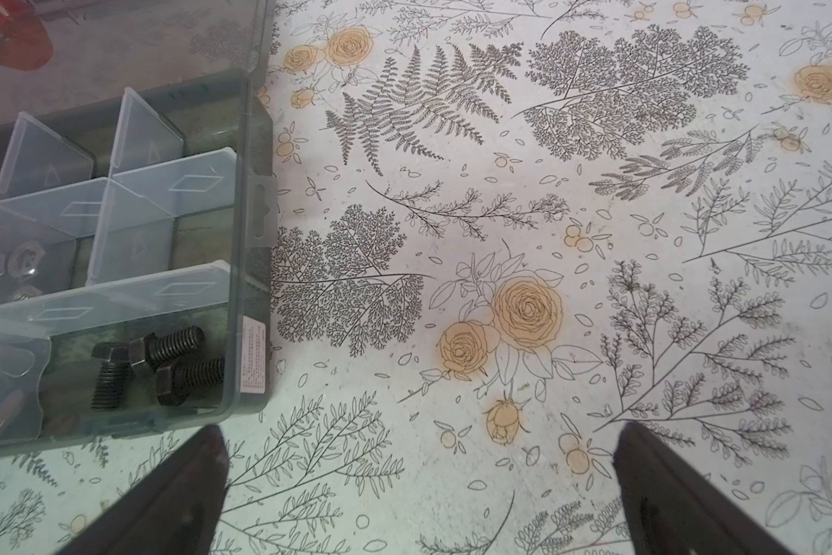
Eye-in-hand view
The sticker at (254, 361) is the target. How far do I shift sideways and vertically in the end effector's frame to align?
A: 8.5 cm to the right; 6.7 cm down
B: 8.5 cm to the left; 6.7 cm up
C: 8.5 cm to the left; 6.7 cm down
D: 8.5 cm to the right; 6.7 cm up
C
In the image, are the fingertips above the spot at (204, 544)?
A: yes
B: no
A
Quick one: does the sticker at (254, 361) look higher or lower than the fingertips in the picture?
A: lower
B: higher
B
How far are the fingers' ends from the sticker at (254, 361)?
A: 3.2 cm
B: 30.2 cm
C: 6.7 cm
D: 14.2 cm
D
